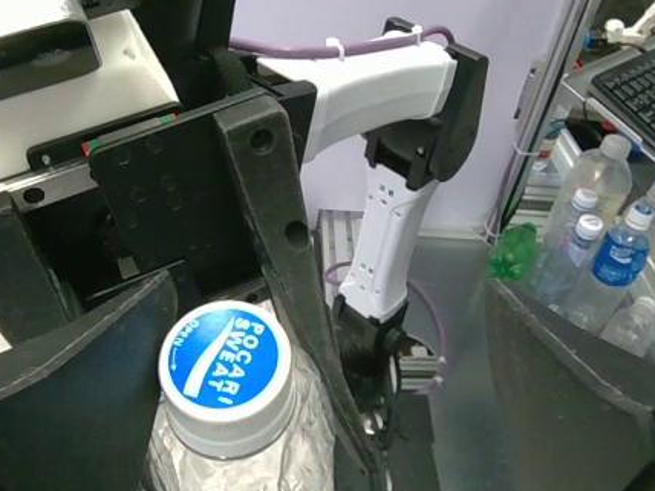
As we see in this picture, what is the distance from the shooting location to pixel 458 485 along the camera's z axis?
2.296ft

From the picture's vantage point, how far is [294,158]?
0.632 ft

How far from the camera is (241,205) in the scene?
0.20 metres

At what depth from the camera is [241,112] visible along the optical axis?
0.19 meters

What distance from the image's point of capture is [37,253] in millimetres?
174

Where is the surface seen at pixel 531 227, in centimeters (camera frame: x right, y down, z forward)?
(34.4, -3.1, 99.3)

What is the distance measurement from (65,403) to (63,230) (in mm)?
119

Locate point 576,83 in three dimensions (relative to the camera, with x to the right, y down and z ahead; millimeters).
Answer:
(298, -194, 694)

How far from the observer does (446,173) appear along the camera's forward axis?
54.3 centimetres

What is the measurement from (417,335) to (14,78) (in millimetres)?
745

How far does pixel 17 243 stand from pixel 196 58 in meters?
0.12

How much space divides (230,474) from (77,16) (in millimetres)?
121

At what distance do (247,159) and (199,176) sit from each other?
0.02 metres

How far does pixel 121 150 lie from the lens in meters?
0.18

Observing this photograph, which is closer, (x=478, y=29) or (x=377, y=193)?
(x=377, y=193)

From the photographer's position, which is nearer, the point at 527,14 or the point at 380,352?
the point at 380,352

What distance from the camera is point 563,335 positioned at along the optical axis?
4.05 inches

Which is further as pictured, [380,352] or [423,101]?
[380,352]

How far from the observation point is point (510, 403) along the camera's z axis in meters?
0.12

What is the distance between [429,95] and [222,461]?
0.38 m

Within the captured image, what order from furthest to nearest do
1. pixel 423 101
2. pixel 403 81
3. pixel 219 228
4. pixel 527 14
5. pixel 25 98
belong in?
1. pixel 527 14
2. pixel 423 101
3. pixel 403 81
4. pixel 219 228
5. pixel 25 98

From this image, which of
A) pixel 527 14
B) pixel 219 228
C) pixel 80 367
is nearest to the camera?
pixel 80 367

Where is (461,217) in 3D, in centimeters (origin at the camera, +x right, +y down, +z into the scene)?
(23.2, -4.8, 103.0)
